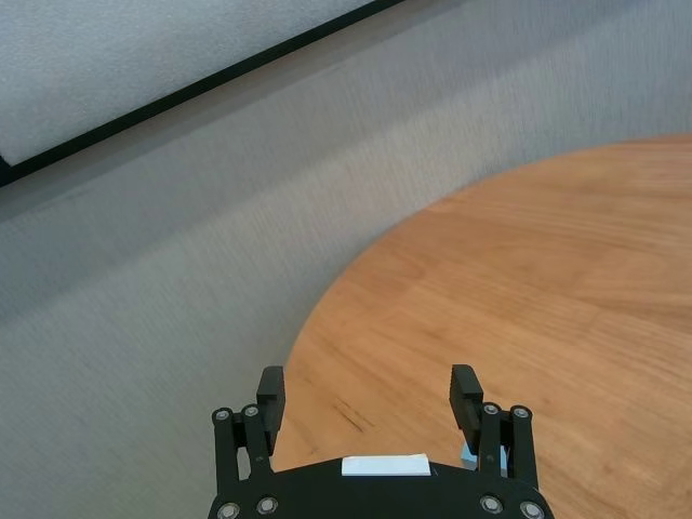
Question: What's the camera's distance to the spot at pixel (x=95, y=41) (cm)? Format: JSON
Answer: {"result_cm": 36}

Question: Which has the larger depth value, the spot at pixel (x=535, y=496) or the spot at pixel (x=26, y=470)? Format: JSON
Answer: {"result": "spot at pixel (x=26, y=470)"}

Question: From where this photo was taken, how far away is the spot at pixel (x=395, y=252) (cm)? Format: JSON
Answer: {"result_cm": 51}

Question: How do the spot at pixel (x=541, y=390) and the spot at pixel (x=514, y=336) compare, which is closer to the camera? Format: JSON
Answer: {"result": "spot at pixel (x=541, y=390)"}

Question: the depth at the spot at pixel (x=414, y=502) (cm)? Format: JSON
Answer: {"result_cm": 10}

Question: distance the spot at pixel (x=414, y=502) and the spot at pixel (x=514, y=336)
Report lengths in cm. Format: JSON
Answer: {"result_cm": 27}

